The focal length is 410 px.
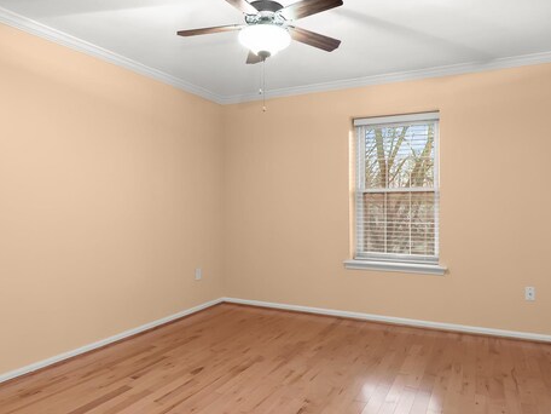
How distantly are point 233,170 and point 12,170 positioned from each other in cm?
251

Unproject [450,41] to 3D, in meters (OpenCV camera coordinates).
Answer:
(1.42, -1.34, 3.31)

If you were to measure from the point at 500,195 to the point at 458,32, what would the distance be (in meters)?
1.53

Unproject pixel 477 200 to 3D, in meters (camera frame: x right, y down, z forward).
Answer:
(1.90, -0.06, 3.83)

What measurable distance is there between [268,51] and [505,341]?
3196 millimetres

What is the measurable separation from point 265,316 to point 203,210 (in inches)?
54.6

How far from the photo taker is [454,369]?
3.06 metres

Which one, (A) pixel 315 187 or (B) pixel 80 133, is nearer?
(B) pixel 80 133

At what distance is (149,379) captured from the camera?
2981 millimetres

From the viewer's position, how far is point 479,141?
150 inches

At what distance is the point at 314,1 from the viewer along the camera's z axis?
2075 mm

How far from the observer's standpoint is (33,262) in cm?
312

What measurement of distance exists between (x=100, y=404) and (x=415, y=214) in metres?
3.19

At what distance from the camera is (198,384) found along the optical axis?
2.89 m

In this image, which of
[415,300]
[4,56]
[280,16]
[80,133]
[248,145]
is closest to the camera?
[280,16]

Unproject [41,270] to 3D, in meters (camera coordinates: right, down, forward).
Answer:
(-1.75, 0.47, 3.17)

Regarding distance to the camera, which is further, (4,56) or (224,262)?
(224,262)

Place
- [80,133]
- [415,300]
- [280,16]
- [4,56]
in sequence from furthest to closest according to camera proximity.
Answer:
[415,300]
[80,133]
[4,56]
[280,16]

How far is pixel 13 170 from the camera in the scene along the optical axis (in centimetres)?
298

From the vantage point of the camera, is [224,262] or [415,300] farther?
[224,262]

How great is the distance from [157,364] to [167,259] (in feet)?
4.20

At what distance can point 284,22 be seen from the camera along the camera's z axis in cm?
244

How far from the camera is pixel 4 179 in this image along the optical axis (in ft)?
9.59
